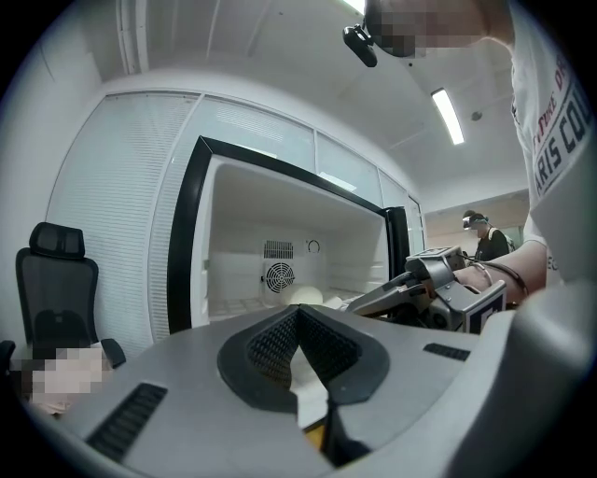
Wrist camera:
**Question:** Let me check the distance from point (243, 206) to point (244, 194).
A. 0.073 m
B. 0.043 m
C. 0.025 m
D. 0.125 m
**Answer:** B

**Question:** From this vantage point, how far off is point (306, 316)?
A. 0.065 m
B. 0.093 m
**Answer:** B

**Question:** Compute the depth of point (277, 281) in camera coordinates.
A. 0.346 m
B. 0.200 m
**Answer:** A

